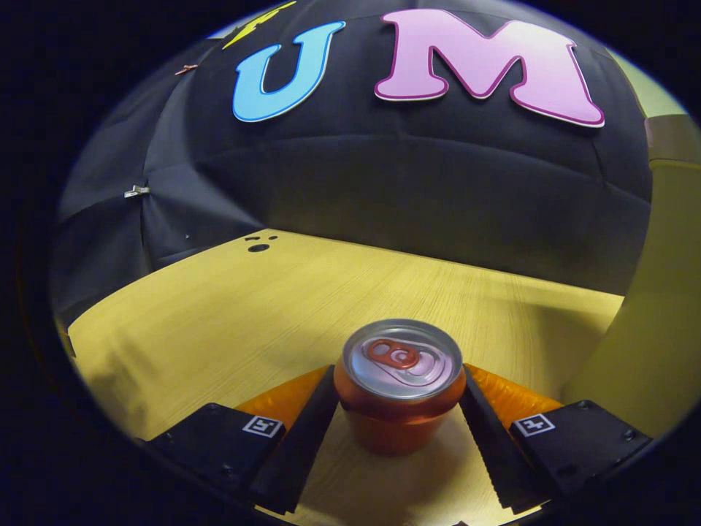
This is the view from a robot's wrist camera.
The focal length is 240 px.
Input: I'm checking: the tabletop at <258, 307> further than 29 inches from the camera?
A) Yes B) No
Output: B
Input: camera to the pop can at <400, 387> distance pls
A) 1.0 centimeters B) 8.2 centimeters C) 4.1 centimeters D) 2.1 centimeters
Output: B
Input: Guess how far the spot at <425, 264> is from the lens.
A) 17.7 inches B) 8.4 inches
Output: A
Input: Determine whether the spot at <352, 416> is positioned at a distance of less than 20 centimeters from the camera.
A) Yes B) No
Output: A
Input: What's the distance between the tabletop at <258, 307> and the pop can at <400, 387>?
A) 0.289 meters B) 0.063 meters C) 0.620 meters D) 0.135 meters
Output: A
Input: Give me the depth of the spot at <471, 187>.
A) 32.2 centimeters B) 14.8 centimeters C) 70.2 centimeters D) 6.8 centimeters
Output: A
